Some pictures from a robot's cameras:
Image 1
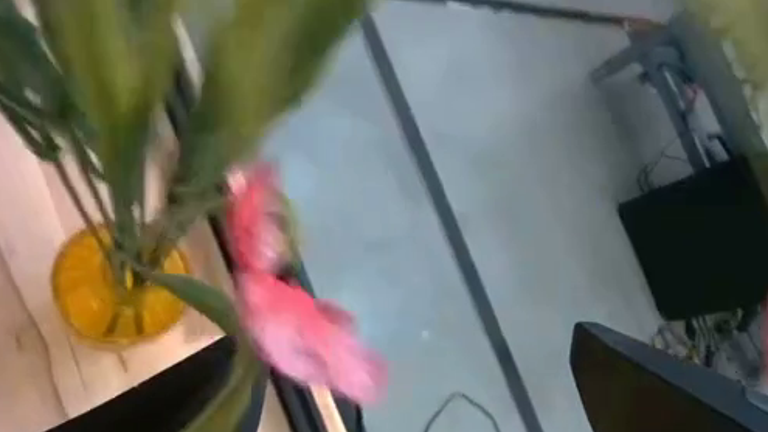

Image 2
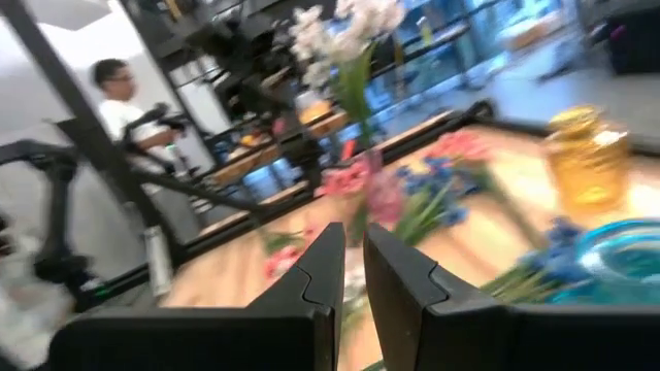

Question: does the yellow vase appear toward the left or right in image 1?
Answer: left

